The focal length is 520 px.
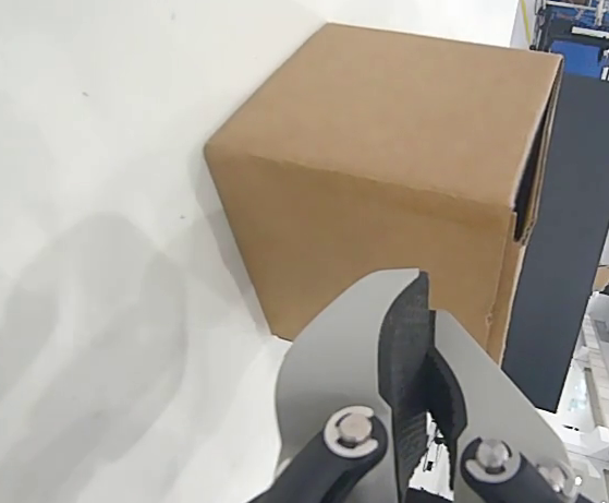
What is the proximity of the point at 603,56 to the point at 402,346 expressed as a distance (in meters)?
7.411

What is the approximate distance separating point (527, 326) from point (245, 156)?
1.101 metres

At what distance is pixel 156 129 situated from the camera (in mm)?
139

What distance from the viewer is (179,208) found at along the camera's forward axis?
15.1 cm

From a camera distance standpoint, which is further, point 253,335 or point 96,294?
point 253,335

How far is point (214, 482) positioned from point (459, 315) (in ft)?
0.366

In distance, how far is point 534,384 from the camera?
1.110 m

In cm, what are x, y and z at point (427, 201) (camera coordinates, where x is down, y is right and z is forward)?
(-1.2, 2.9, 12.6)

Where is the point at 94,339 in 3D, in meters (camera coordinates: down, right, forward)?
(0.021, -0.048, 0.131)

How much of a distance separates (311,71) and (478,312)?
3.56 inches

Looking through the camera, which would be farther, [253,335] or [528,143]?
[253,335]

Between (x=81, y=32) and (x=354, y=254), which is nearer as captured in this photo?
(x=81, y=32)

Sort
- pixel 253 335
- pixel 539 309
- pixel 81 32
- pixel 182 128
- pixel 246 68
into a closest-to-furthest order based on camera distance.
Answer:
pixel 81 32
pixel 182 128
pixel 246 68
pixel 253 335
pixel 539 309

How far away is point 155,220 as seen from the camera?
0.144m

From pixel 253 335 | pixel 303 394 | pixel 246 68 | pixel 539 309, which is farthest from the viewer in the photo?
pixel 539 309

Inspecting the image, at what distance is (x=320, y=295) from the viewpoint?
0.169m

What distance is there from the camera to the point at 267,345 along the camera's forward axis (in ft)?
0.675

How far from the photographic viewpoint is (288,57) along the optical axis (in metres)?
0.187

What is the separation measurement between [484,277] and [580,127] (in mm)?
1066

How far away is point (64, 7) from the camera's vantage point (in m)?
0.113

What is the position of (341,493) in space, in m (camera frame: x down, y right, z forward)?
(0.036, 0.005, 0.075)

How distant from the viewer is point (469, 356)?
0.335ft

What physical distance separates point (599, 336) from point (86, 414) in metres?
7.282
